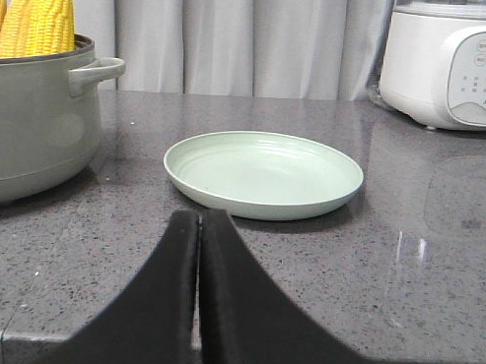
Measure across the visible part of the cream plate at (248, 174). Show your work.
True size ≈ 18.9 cm
Edge pixels: (165, 166), (360, 185)
Size in the image = √((360 − 165)² + (185 − 166)²) = 196 px
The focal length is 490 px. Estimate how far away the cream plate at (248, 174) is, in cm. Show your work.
Depth = focal length × true size / size in the image = 490 × 18.9 / 196 = 47.2 cm
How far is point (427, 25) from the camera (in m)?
0.70
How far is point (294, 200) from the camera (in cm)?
46.6
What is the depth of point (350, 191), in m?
0.43
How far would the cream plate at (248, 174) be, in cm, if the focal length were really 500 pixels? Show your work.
Depth = focal length × true size / size in the image = 500 × 18.9 / 196 = 48.2 cm
